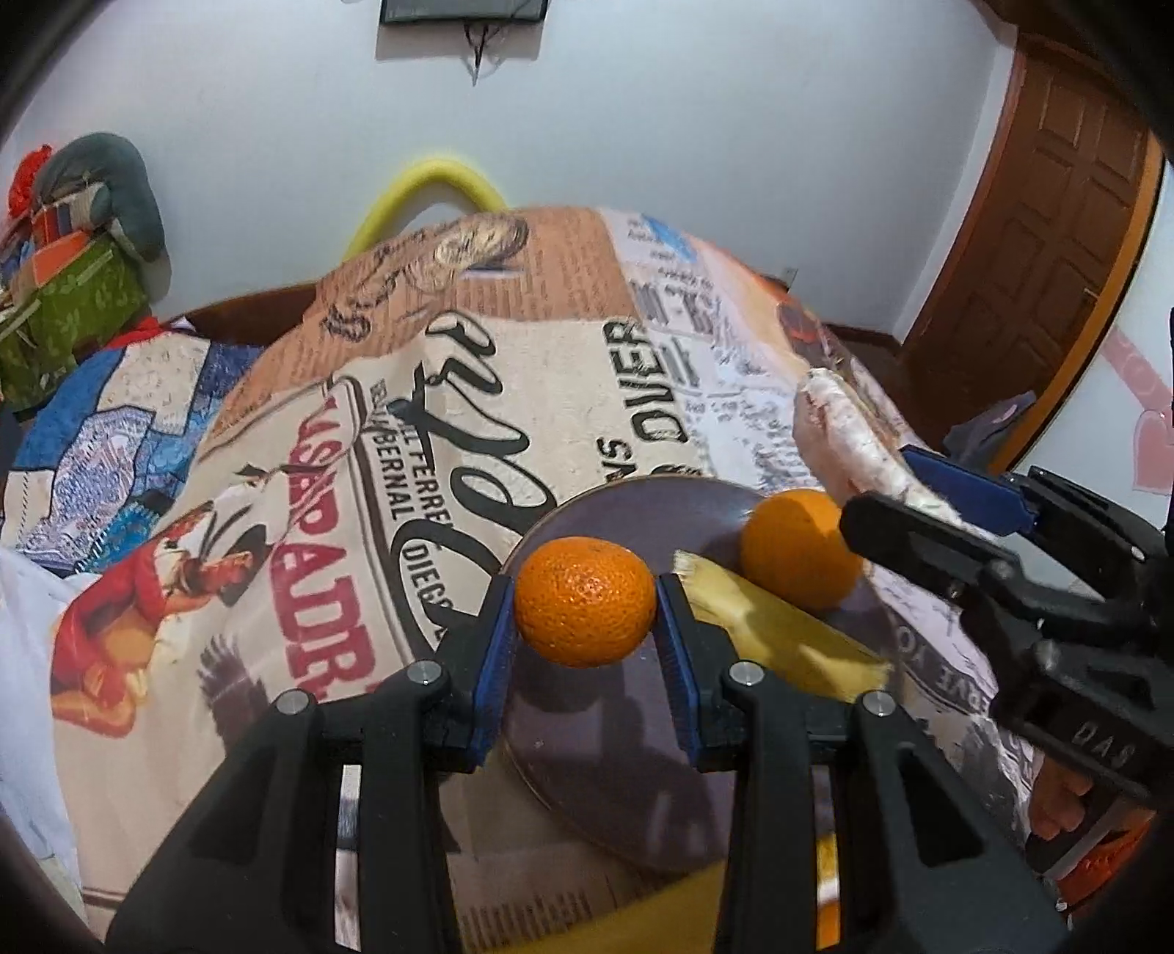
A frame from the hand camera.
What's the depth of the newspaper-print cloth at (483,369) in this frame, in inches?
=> About 11.5in
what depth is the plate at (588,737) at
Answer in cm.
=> About 14.9cm
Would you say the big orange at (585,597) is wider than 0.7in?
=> Yes
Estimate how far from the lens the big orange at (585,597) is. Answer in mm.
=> About 100mm
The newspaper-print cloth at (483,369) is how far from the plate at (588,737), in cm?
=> About 23.2cm
